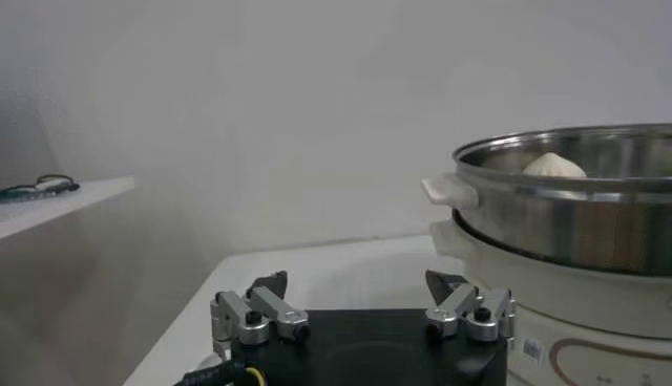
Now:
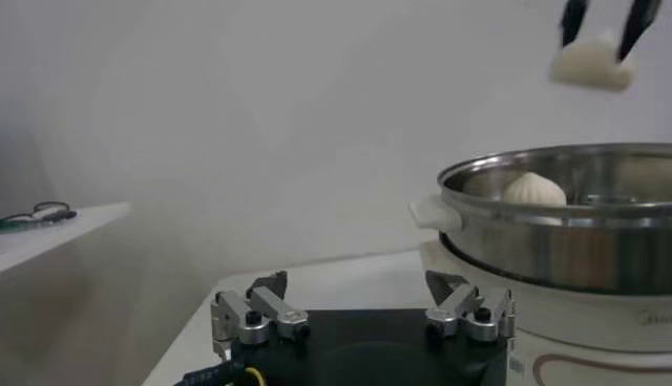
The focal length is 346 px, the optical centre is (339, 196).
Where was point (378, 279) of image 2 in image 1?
[385, 262]
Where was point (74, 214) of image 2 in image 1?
[77, 186]
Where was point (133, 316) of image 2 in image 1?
[137, 293]
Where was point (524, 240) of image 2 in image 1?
[546, 216]
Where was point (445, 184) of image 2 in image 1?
[461, 159]
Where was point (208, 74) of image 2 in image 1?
[215, 47]
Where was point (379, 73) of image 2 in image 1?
[392, 50]
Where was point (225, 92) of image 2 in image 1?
[232, 67]
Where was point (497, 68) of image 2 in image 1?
[516, 47]
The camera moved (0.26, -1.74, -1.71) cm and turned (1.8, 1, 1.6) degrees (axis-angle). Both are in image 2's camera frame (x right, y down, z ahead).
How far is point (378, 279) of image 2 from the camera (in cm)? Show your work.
Same point in image 1: (385, 262)
Lens distortion: small
With the camera's turn undone = (385, 262) rotated by (-1.8, -1, -1.6) degrees = (381, 272)
Disparity in y = 272 − 279 = -7 px, too small to triangulate
Estimated depth ≈ 64.9 cm
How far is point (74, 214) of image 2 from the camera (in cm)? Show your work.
Same point in image 1: (77, 186)
Lens distortion: small
With the camera's turn undone = (77, 186) rotated by (-1.8, -1, -1.6) degrees = (67, 204)
Disparity in y = 204 − 214 = -10 px
Pixels from centre = 204 − 196 = 8 px
Depth = (focal length × move down − pixels from centre × move ahead) / disparity = (346 × (-1.74) − 8 × (-1.71)) / (-10) = (-602.04 − (-13.68)) / (-10) = -588.36 / (-10) = 58.8 cm
